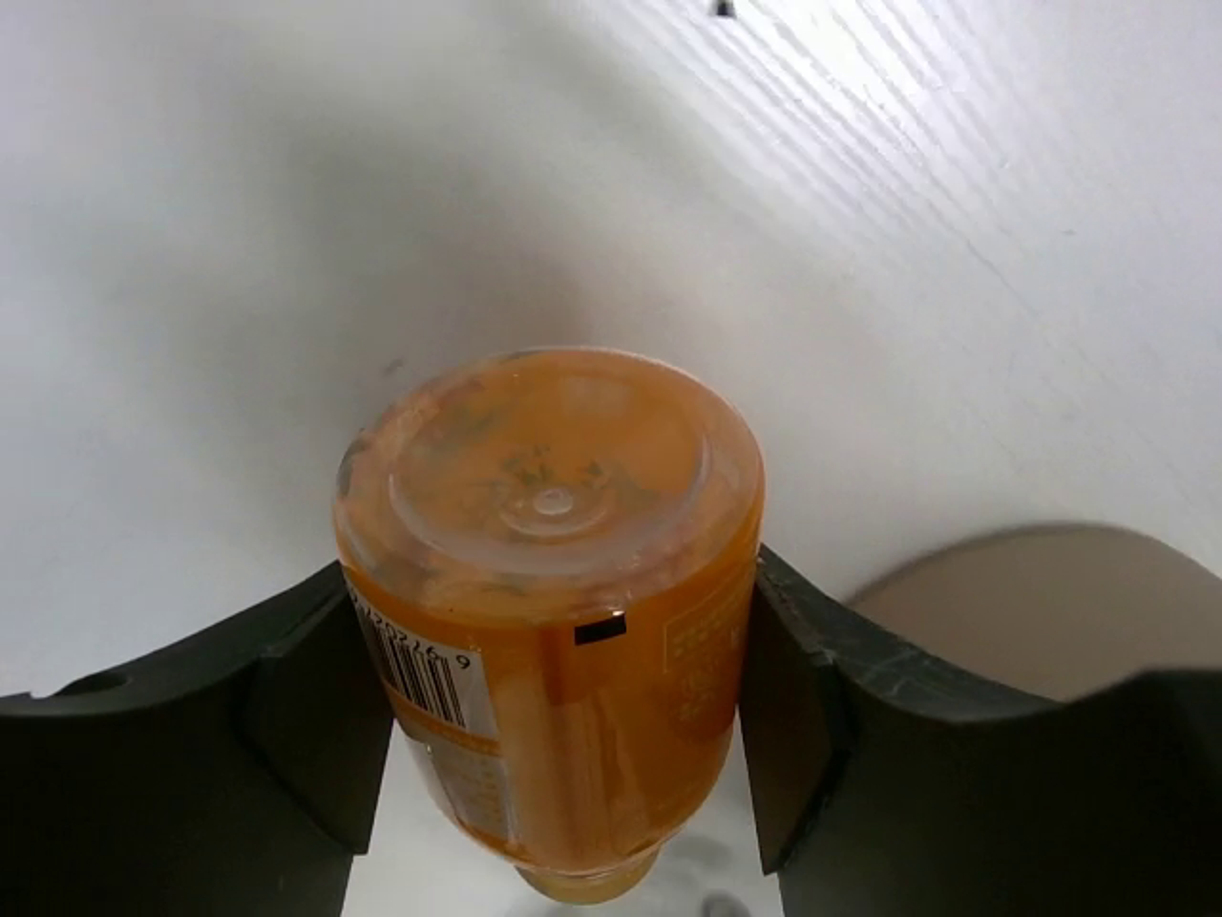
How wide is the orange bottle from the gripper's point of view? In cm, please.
5.7

